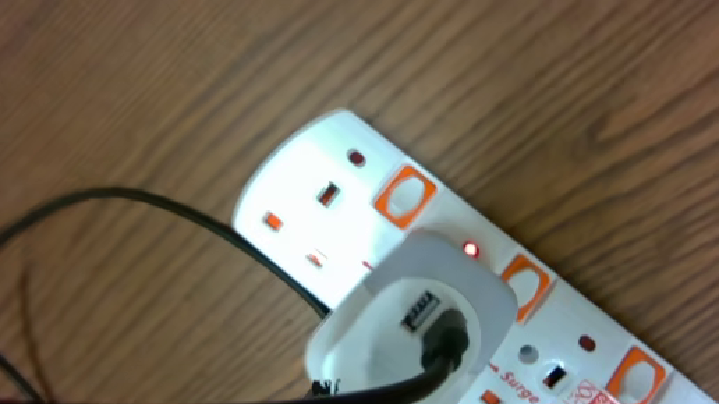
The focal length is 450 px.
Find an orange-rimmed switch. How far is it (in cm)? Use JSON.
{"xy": [640, 375], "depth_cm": 16.5}
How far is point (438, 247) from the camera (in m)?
0.141
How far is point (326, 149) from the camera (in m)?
0.171
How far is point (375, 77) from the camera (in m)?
0.191
